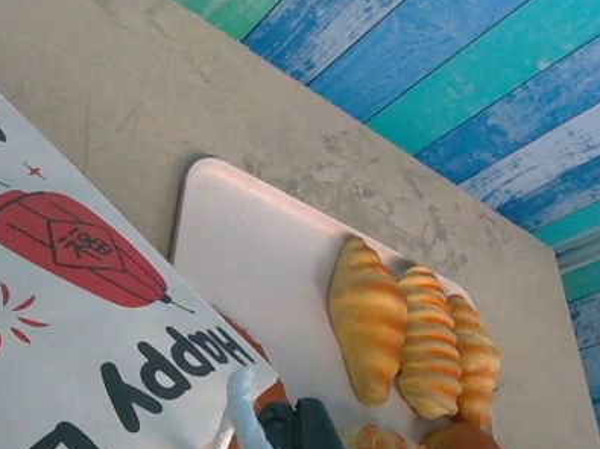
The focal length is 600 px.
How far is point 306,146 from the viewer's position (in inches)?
23.91

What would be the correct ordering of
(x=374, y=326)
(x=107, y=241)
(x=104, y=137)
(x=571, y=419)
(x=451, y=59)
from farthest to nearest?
(x=571, y=419) → (x=451, y=59) → (x=374, y=326) → (x=104, y=137) → (x=107, y=241)

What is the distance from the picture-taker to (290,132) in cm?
60.1

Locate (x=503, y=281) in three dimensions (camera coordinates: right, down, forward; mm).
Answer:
(266, 74, 779)

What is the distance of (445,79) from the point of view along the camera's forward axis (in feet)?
2.243

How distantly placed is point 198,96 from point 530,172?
1.651 ft

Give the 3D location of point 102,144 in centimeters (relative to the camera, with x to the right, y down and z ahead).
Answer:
(-14.6, -5.9, 43.5)

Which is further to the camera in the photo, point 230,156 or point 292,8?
point 292,8

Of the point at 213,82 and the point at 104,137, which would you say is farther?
the point at 213,82

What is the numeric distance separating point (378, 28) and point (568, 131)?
30.3 centimetres

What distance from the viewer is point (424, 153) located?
78.5cm

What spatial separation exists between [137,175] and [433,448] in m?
0.338

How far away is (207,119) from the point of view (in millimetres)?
526

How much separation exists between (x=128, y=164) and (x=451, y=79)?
40.5cm

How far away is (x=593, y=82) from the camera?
0.690 metres

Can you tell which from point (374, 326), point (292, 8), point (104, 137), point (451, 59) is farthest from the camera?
point (451, 59)

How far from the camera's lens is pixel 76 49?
1.498 feet

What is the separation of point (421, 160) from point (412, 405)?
0.367 m

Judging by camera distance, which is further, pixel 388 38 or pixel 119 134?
pixel 388 38

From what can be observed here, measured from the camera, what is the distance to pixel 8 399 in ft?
0.452

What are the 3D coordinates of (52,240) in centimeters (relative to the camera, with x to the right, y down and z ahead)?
(-7.7, 0.5, 18.3)

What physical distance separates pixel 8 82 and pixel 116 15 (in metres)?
0.135

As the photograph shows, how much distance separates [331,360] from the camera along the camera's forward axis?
1.642ft
